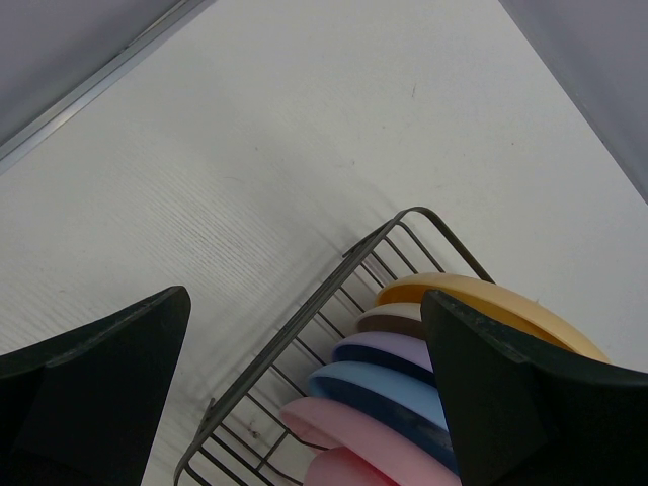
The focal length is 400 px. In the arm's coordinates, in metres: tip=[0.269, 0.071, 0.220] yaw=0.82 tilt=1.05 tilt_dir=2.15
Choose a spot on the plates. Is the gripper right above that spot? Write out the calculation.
Plates: at (375, 387)
Spot straight below the gripper: (220, 293)
Gap right in the picture ≈ 0.067 m
Gap up in the picture ≈ -0.053 m
Picture right, in the arm's axes = (cos(yaw), sin(yaw)) = (cos(0.82), sin(0.82)) = (0.682, 0.731)
Picture up, in the arm's axes = (-sin(yaw), cos(yaw)) = (-0.731, 0.682)
Move = gap right × picture right + gap up × picture up = 0.067 × (0.682, 0.731) + (-0.053) × (-0.731, 0.682) = (0.084, 0.013) m
New position = tip + move = (0.269, 0.071) + (0.084, 0.013) = (0.353, 0.084) m
Distance to move = √(0.084² + 0.013²) = 0.085 m
Lined up (within 0.02 m)? 0.085 ≥ 0.02, so no
